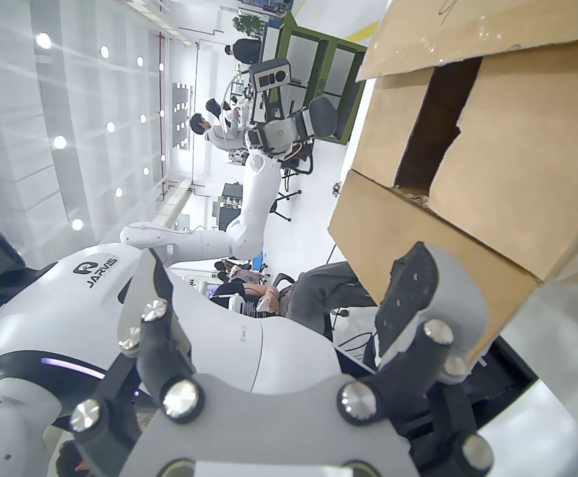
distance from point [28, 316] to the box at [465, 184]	21 inches
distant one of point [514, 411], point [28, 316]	point [514, 411]
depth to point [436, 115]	10 inches
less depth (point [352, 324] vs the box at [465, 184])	the box at [465, 184]
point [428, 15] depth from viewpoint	8 inches
